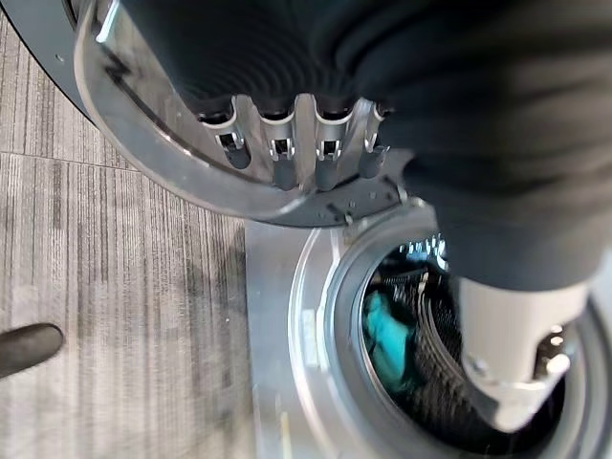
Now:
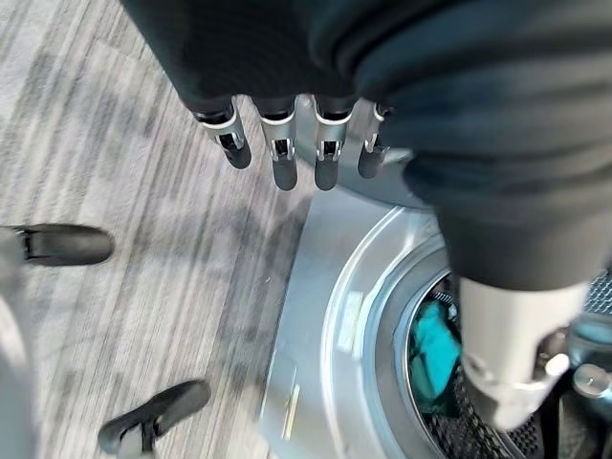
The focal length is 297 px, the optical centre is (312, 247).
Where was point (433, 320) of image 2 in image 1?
[379, 310]
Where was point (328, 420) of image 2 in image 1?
[318, 433]
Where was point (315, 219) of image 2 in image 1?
[253, 248]
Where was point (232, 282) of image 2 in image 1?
[193, 336]
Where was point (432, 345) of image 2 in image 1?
[384, 332]
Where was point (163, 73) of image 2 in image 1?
[54, 160]
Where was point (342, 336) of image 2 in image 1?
[308, 353]
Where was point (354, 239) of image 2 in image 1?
[292, 262]
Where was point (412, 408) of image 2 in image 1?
[383, 396]
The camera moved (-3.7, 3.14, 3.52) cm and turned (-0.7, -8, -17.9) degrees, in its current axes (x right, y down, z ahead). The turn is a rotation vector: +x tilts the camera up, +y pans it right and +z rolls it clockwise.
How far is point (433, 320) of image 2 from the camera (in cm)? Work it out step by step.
Same point in image 1: (379, 310)
Lens distortion: small
Without the rotation = (379, 310) rotated by (0.7, 8, 17.9) degrees = (400, 333)
Parallax in x = 400 - 433 = -33 px
Pixels from centre = 400 - 312 = 88 px
Depth = (focal length × move right - pixels from centre × move ahead) / parallax = (297 × (-3.7) - 88 × 3.52) / (-33) = (-1098.9 - 309.76) / (-33) = -1408.66 / (-33) = 42.7 cm
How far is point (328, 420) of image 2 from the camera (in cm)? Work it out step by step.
Same point in image 1: (318, 433)
Lens distortion: small
Without the rotation = (318, 433) rotated by (0.7, 8, 17.9) degrees = (302, 427)
Parallax in x = 302 - 328 = -26 px
Pixels from centre = 302 - 312 = -10 px
Depth = (focal length × move right - pixels from centre × move ahead) / parallax = (297 × (-3.7) - (-10) × 3.52) / (-26) = (-1098.9 - (-35.2)) / (-26) = -1063.7 / (-26) = 40.9 cm
